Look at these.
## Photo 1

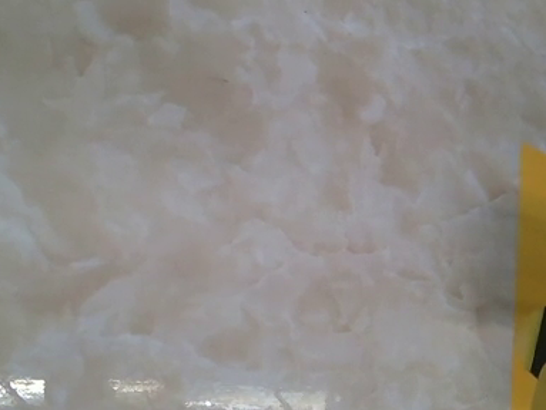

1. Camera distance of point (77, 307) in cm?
24.5
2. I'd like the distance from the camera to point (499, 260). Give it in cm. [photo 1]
37.3
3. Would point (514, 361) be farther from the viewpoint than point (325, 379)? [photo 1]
Yes
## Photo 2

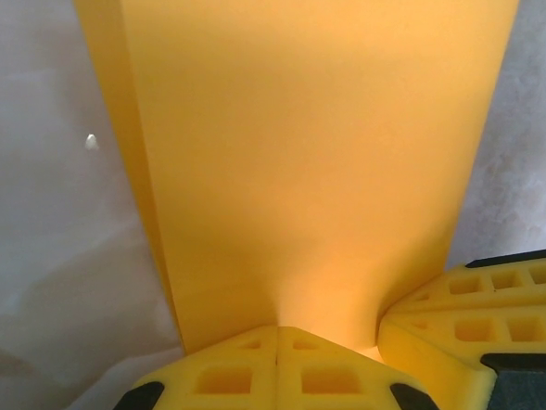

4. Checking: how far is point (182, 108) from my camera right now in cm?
6.6
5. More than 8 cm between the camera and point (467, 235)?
Yes
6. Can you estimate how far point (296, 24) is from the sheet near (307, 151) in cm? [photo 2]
2.7
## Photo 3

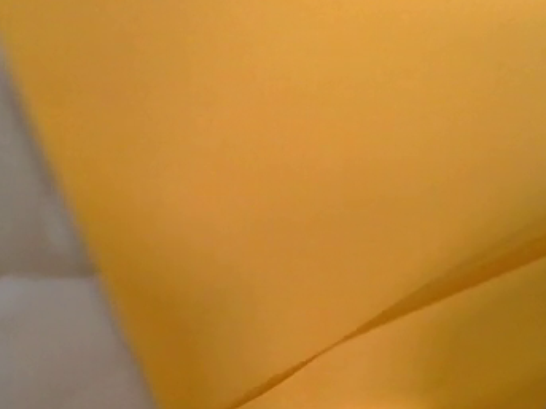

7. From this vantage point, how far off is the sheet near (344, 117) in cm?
9.0
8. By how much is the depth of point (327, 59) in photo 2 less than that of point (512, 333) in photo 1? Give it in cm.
28.1
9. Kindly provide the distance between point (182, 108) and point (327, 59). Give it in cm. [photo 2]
3.6
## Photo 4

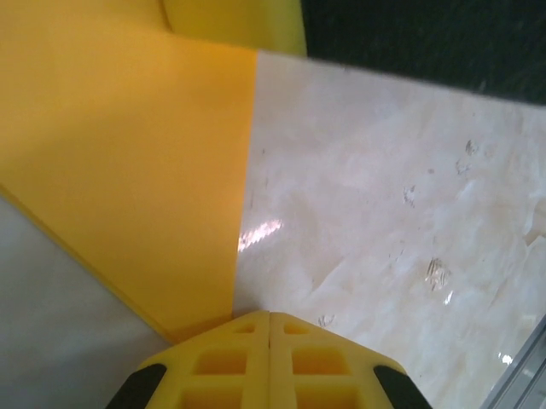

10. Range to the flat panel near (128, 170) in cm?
7.0
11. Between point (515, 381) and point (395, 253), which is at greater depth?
point (515, 381)
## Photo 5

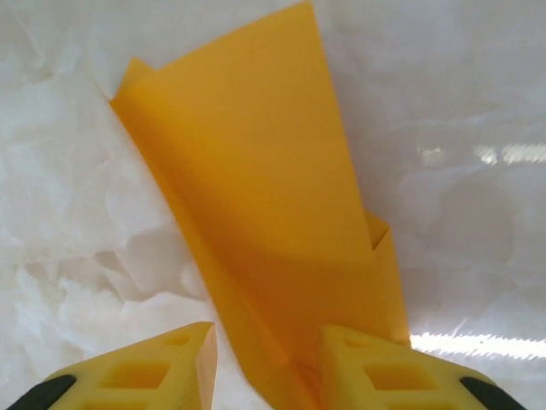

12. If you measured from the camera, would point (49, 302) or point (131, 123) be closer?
point (131, 123)
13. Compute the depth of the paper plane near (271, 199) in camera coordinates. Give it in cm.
10.9
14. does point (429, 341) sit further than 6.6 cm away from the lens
Yes
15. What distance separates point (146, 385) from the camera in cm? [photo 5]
7.1
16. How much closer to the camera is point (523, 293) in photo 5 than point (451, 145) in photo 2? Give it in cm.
2.3
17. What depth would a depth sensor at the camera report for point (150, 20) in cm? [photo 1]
29.0
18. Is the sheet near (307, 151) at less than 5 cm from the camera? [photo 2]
No
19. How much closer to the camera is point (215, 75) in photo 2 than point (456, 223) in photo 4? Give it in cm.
7.8
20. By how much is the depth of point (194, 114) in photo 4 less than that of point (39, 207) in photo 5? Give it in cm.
5.6
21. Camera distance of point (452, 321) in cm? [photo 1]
34.2
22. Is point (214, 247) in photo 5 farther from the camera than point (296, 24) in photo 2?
Yes
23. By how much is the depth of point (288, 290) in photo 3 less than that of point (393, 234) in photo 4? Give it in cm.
3.2
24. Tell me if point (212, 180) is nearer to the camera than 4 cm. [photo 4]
No
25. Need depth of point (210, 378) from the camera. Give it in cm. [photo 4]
5.9
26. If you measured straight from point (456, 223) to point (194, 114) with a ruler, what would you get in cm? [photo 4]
12.5
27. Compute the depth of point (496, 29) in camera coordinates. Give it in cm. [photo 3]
9.8
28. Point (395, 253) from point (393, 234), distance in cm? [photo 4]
0.8
